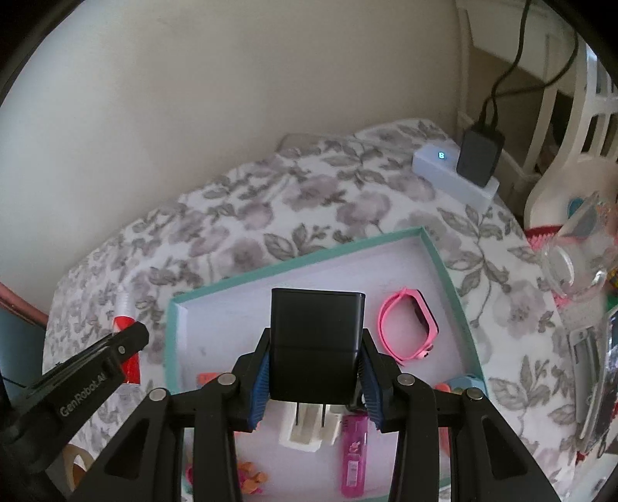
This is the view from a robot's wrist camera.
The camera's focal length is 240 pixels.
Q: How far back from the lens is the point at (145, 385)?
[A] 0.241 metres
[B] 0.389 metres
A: A
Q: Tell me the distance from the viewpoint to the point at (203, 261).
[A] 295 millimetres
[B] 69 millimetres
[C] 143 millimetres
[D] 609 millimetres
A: A
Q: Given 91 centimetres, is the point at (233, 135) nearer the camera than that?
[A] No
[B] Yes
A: B
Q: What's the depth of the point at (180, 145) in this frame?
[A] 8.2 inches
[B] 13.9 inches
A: B
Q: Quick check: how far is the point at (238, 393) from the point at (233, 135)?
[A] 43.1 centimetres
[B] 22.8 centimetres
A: A
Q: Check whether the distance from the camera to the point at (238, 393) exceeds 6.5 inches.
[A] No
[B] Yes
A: A
